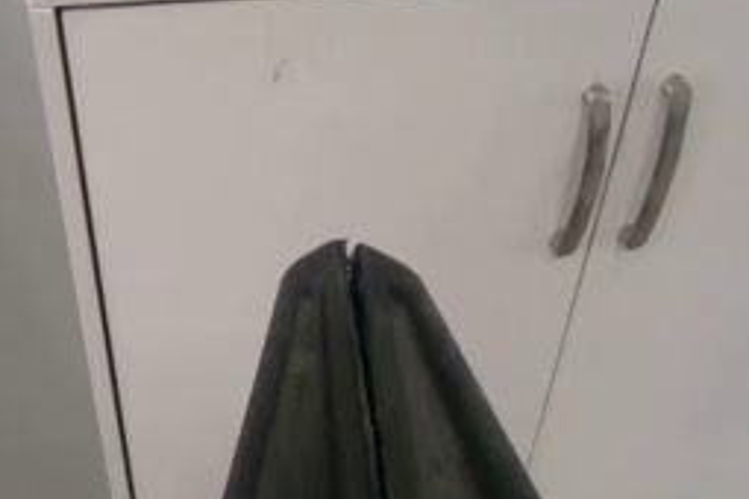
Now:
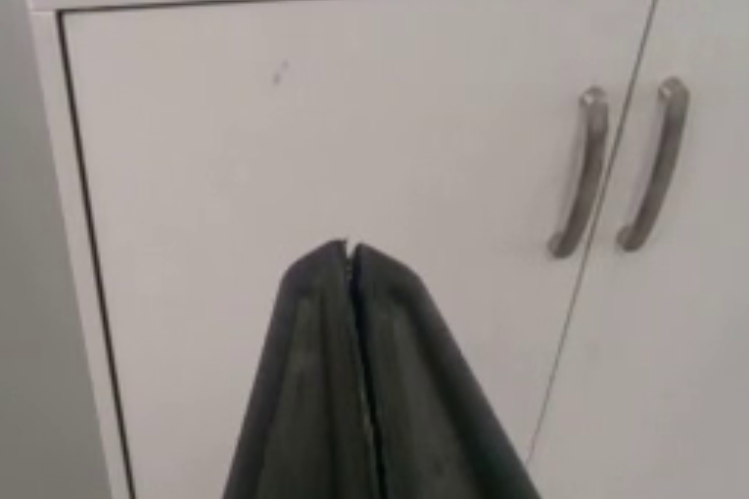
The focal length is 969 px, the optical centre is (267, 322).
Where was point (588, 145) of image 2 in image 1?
[590, 142]
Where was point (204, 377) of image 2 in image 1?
[203, 376]
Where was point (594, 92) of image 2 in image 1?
[596, 89]
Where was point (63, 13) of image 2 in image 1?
[61, 9]
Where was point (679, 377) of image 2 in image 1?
[681, 375]
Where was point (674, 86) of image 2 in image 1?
[676, 83]
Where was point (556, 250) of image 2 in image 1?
[558, 249]
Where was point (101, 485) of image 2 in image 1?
[100, 484]
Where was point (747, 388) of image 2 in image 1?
[748, 387]
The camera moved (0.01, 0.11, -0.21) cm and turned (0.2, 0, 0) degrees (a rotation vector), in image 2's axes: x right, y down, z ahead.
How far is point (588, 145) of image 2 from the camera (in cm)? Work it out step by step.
Same point in image 1: (590, 142)
Lens distortion: small
Without the rotation = (590, 142) rotated by (-0.2, 0, 0) degrees = (590, 145)
Shift in x = 590 - 588 = 2 px, too small to triangulate
Depth ≈ 45.9 cm
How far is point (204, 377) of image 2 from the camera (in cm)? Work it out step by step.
Same point in image 1: (203, 376)
Lens distortion: small
Without the rotation = (203, 376) rotated by (-0.2, 0, 0) degrees = (203, 379)
Shift in y = 379 - 377 = 2 px, too small to triangulate
Depth ≈ 53.0 cm
